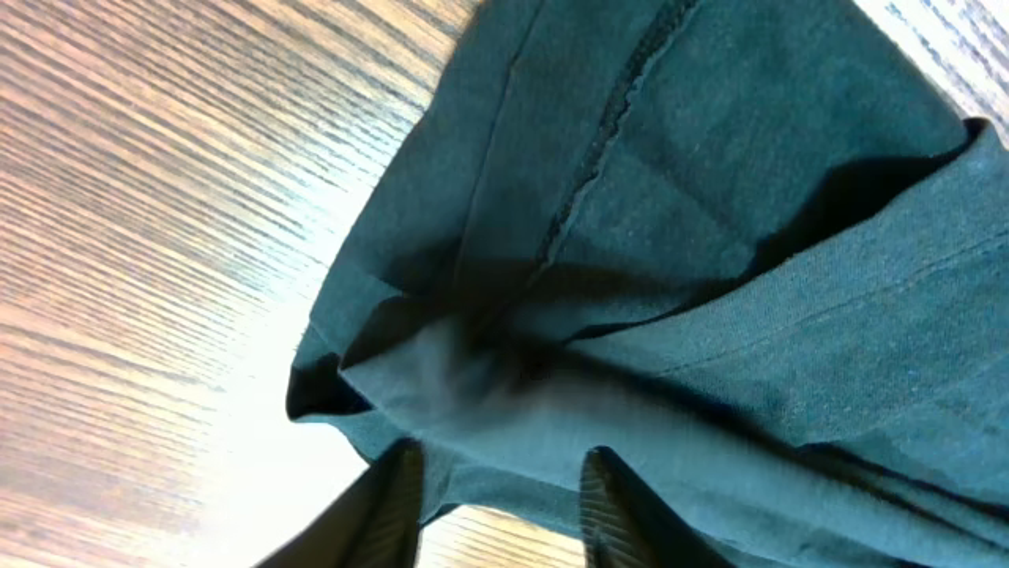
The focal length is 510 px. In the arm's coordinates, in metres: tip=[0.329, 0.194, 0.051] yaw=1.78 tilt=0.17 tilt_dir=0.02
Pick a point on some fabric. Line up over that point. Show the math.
Fabric: at (670, 262)
Spot straight below the gripper: (510, 296)
Error right in the picture ≈ 0.041 m
Error up in the picture ≈ 0.012 m
Picture right, in the arm's axes = (cos(yaw), sin(yaw)) = (cos(1.78), sin(1.78)) = (-0.208, 0.978)
Picture up, in the arm's axes = (-sin(yaw), cos(yaw)) = (-0.978, -0.208)
Move = error right · picture right + error up · picture up = 0.041 · (-0.208, 0.978) + 0.012 · (-0.978, -0.208) = (-0.020, 0.038) m
Goal = tip + move = (0.329, 0.194) + (-0.020, 0.038) = (0.309, 0.232) m
Length of the move = √((-0.020)² + 0.038²) = 0.043 m
Lined up already (within 0.02 m)? 0.043 ≥ 0.02, so no
